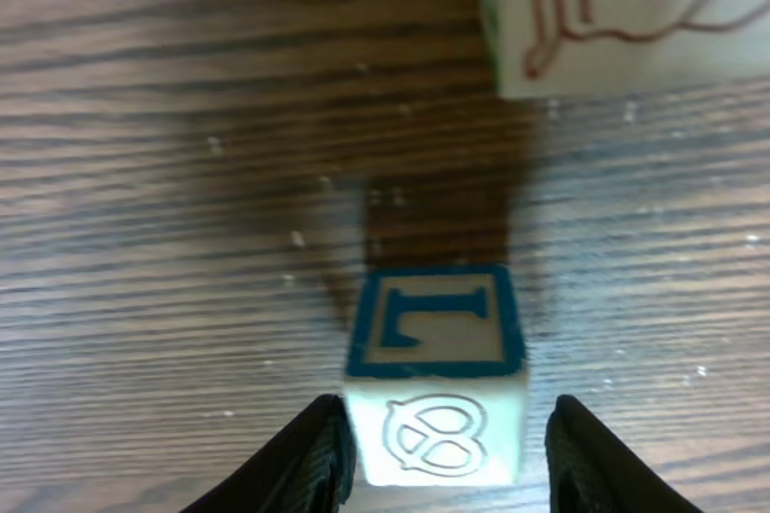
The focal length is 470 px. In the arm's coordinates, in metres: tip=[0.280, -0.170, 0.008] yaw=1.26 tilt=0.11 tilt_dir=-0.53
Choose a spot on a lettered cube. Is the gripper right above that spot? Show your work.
Lettered cube: at (437, 365)
Going straight down, the gripper lands at: (432, 421)
Gap right in the image ≈ 0.001 m
Gap up in the image ≈ 0.023 m
Image right, in the arm's axes = (cos(yaw), sin(yaw)) = (cos(1.26), sin(1.26)) = (0.306, 0.952)
Image up, in the arm's axes = (-sin(yaw), cos(yaw)) = (-0.952, 0.306)
Move = gap right × image right + gap up × image up = 0.001 × (0.306, 0.952) + 0.023 × (-0.952, 0.306) = (-0.022, 0.008) m
New position = tip + move = (0.280, -0.170) + (-0.022, 0.008) = (0.258, -0.162) m
Distance to move = √((-0.022)² + 0.008²) = 0.023 m
Lined up (within 0.02 m)? 0.023 ≥ 0.02, so no
